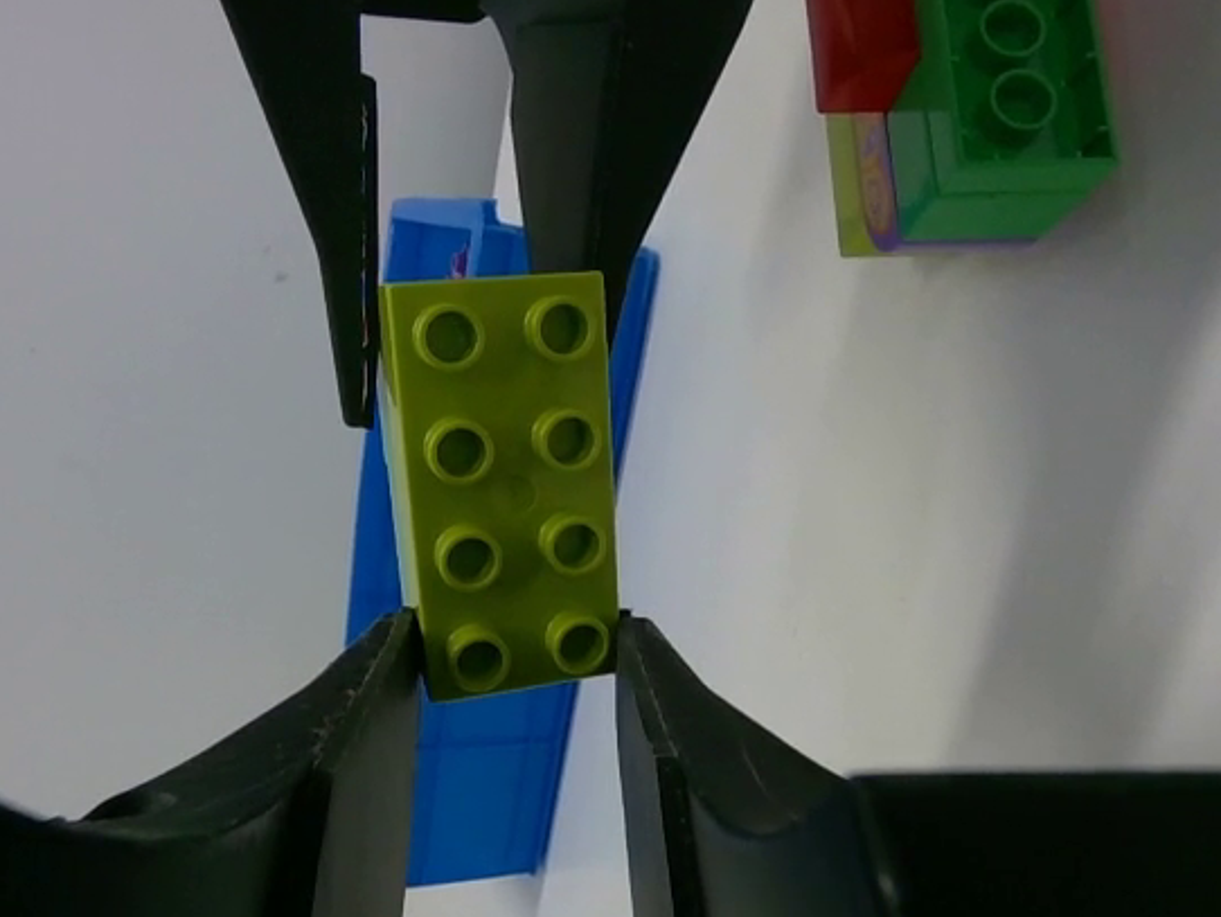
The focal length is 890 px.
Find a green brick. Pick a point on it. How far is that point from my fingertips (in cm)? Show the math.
Where the fingertips would meet: pixel (522, 634), depth ≈ 14.9 cm
Green brick: pixel (496, 363), depth ≈ 13.0 cm
Forward = object depth − fingertip depth = 13.0 − 14.9 = -1.9 cm
Right of the fingertips ≈ -0.3 cm
Down from the fingertips ≈ -4.2 cm
Distance = √(forward² + right² + down²) = √((-1.9)² + (-0.3)² + (-4.2)²) = 4.6 cm
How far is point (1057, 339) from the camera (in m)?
0.204
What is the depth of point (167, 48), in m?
0.569
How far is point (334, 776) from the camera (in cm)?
8.5
